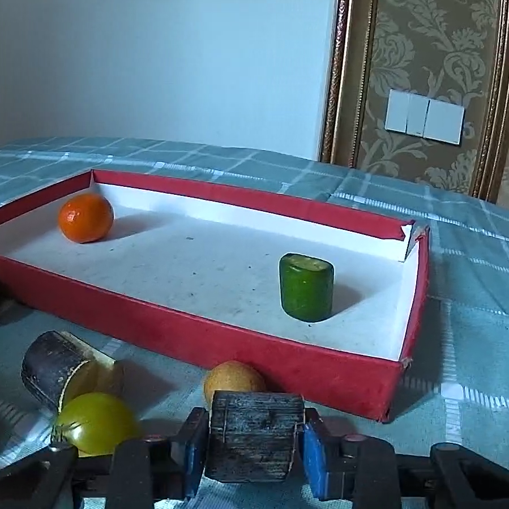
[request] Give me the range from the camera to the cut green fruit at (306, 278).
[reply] 23.5 centimetres.
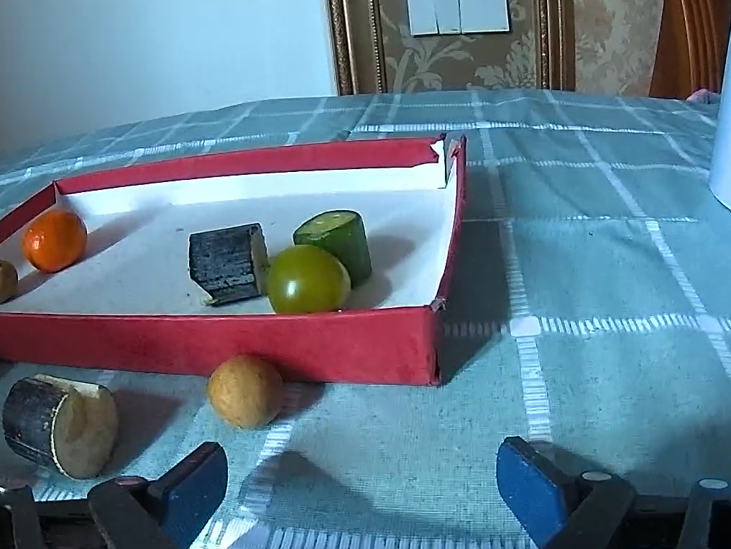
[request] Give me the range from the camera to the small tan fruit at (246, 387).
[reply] 17.7 centimetres.
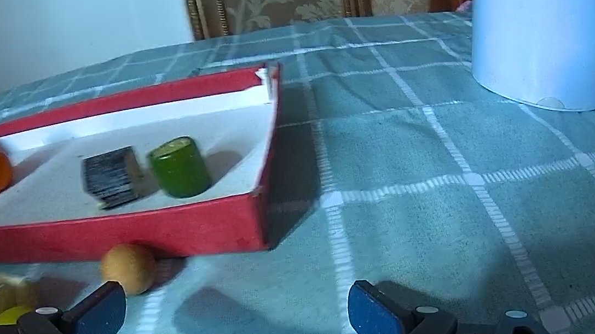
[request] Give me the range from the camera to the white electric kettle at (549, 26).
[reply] 23.3 centimetres.
